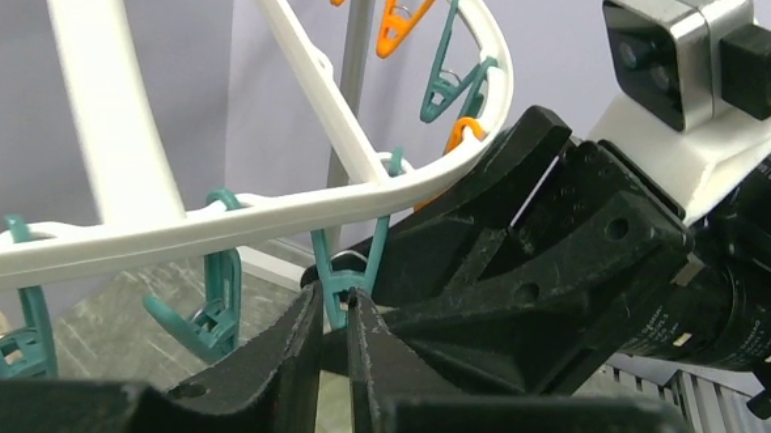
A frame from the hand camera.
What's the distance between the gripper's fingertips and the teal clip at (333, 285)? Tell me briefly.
The Euclidean distance from the gripper fingertips to the teal clip at (333, 285) is 0.046 m.
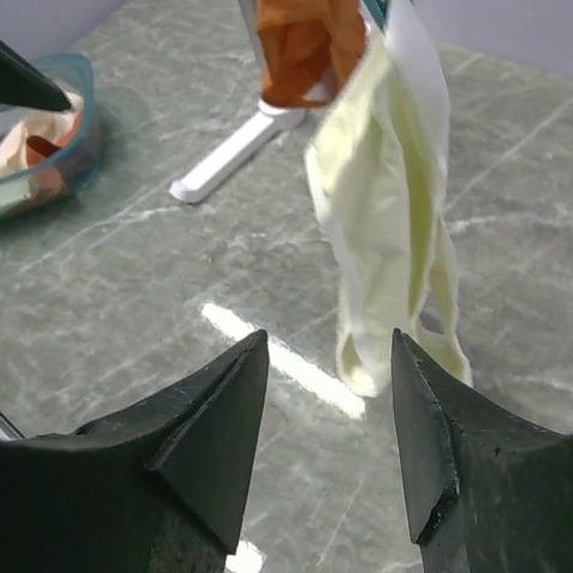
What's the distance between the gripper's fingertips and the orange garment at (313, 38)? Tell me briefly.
The Euclidean distance from the gripper fingertips to the orange garment at (313, 38) is 0.337 m.
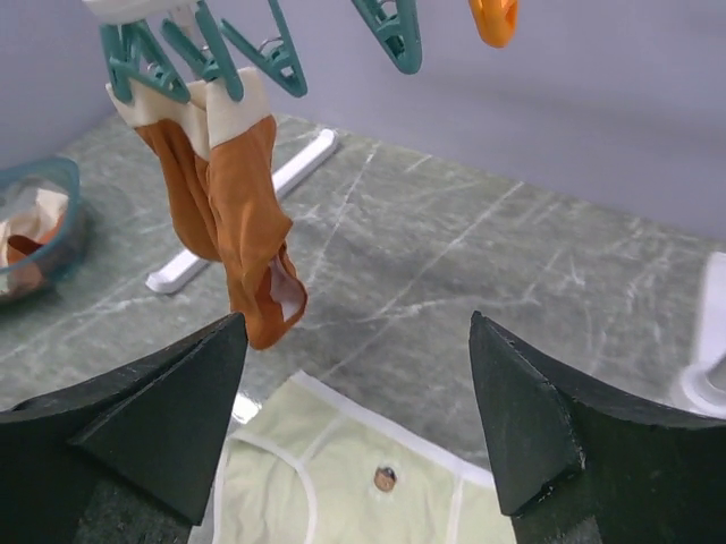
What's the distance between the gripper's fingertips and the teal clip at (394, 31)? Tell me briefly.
The Euclidean distance from the gripper fingertips to the teal clip at (394, 31) is 0.145 m.
